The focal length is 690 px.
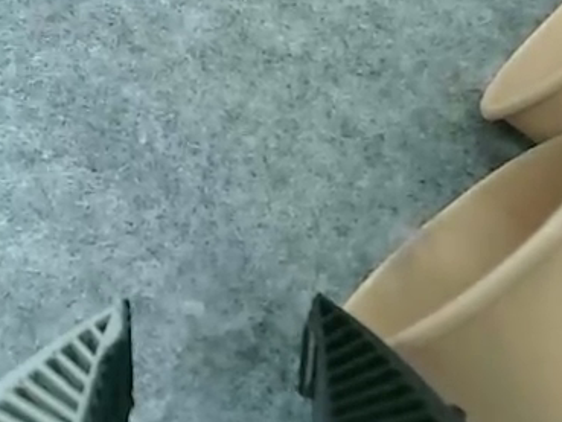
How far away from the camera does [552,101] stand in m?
0.147

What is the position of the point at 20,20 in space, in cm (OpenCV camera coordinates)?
(-6.8, -5.0, 17.4)

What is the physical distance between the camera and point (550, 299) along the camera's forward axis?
0.113 metres

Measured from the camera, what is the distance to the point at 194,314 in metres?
0.166

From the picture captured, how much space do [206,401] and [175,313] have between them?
0.022 m

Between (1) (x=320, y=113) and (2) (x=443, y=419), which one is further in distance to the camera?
(1) (x=320, y=113)

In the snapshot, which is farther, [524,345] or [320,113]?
[320,113]

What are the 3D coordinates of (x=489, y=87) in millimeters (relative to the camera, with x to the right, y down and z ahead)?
(51, -30, 175)

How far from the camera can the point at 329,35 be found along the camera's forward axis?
0.610ft

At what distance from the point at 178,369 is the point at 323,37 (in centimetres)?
9.4

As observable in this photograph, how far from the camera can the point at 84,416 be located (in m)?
0.095

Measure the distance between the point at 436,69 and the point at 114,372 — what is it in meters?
0.121

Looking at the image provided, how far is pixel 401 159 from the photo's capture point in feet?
0.596

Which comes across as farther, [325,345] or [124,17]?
[124,17]

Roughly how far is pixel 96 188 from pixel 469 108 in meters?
0.099

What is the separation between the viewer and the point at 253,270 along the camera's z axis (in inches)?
6.70

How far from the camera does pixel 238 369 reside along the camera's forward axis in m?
0.165

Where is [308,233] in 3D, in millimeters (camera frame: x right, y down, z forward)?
(7, 6, 174)

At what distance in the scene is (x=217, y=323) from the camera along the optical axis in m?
0.166

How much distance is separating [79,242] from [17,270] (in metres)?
0.016

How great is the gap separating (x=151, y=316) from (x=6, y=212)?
0.144 feet
